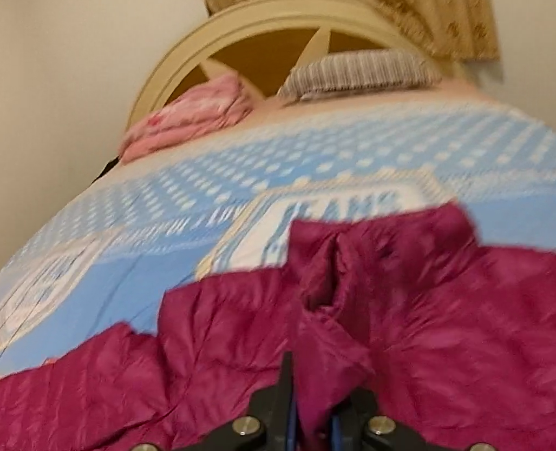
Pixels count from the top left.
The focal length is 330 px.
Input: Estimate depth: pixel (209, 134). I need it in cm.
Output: 121.6
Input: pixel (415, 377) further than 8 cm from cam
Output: yes
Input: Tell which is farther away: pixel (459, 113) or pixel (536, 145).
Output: pixel (459, 113)
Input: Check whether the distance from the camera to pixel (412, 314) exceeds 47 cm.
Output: no
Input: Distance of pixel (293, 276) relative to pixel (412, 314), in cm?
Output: 12.0
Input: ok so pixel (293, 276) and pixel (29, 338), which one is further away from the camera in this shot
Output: pixel (29, 338)
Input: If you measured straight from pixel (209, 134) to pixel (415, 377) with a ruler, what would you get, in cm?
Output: 117.4
